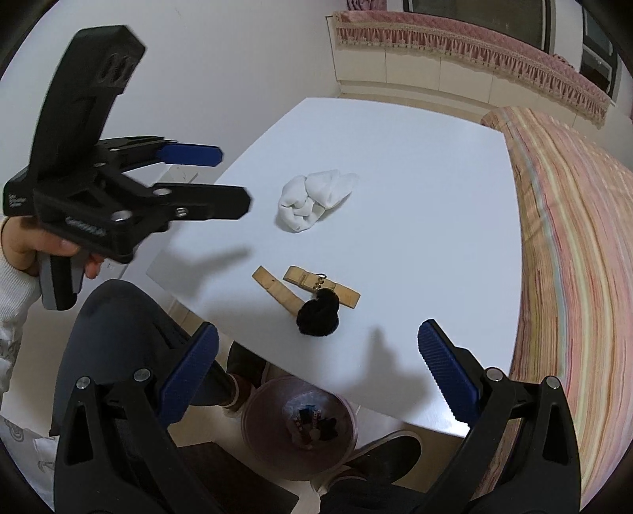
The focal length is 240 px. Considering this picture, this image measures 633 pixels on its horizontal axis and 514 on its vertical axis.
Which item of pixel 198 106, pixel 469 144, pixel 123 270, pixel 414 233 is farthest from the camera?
pixel 198 106

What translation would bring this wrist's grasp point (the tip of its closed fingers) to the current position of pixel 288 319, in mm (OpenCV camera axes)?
(-22, 9, 43)

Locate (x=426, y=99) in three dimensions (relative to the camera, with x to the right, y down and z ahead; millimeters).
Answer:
(713, -1026, 1231)

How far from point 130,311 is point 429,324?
1.033 ft

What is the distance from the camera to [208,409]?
55.2 cm

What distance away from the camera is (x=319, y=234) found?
0.208 metres

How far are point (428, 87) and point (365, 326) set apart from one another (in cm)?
162.4

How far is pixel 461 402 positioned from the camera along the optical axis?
0.207 ft

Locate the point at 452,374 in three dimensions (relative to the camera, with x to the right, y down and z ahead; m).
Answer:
(0.051, 0.044, 0.073)

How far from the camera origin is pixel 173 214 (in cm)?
9.4

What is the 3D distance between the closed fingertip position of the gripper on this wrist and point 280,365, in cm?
5.3

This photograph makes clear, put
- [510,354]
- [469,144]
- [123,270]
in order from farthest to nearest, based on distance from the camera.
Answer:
[123,270]
[469,144]
[510,354]

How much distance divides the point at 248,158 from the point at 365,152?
0.150m

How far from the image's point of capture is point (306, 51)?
0.925m

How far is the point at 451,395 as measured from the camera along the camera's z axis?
7.2cm

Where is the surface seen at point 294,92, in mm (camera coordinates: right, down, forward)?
(-109, -787, 977)

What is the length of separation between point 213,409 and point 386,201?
69.2 cm

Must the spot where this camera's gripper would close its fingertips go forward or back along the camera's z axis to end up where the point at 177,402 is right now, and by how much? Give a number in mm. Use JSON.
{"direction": "back", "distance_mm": 68}

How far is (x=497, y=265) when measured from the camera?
0.530 ft

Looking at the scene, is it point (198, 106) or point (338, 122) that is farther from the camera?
point (198, 106)

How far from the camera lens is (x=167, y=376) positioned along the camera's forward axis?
0.207 ft

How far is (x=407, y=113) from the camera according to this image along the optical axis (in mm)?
298

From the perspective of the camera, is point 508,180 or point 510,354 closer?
point 510,354

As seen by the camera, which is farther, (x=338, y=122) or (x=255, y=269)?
(x=338, y=122)

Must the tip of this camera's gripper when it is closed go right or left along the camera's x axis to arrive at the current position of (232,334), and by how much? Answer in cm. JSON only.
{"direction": "left", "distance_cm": 6.5}

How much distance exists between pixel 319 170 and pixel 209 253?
143 millimetres

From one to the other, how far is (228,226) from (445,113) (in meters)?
1.524
